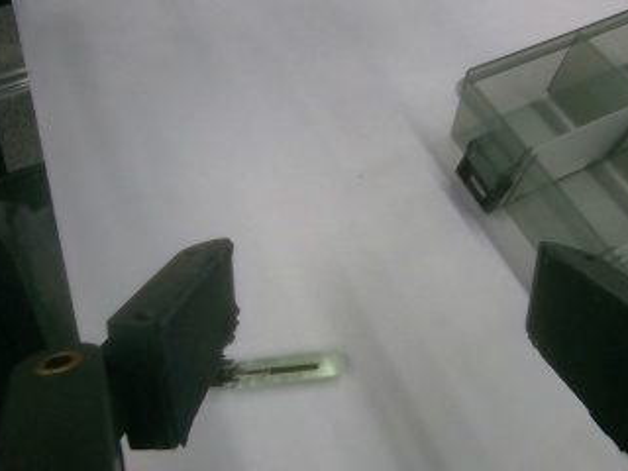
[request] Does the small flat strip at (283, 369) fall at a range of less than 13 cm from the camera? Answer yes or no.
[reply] No.
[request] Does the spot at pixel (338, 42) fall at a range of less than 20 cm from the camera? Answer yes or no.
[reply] No.
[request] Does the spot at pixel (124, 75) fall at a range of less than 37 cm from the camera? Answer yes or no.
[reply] Yes.
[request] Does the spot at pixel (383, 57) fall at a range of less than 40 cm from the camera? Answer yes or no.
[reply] Yes.
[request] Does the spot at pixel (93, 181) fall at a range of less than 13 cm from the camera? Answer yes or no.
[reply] No.
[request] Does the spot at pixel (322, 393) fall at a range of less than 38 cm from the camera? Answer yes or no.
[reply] Yes.
